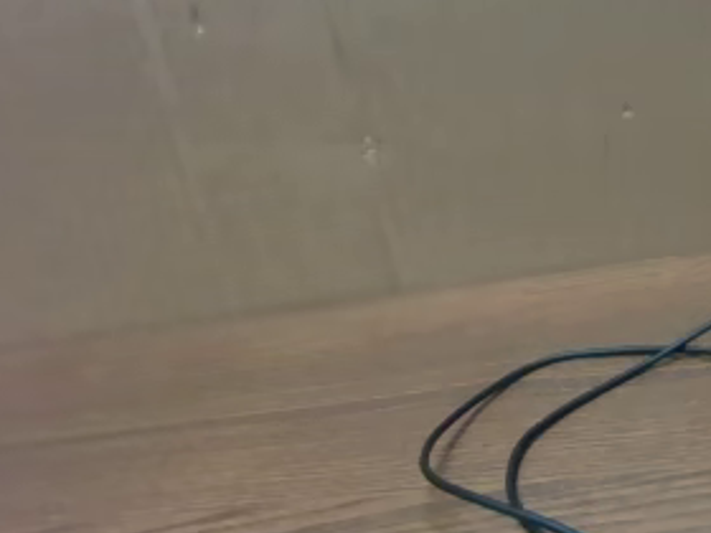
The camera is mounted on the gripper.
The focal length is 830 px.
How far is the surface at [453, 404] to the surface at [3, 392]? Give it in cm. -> 38.0 centimeters
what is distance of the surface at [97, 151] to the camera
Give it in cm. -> 69.3 centimeters
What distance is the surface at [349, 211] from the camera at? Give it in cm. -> 65.5 centimeters
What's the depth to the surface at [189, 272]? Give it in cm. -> 71.4 centimeters
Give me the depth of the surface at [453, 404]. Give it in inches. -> 19.3 inches
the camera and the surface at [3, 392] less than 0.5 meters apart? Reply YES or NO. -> NO
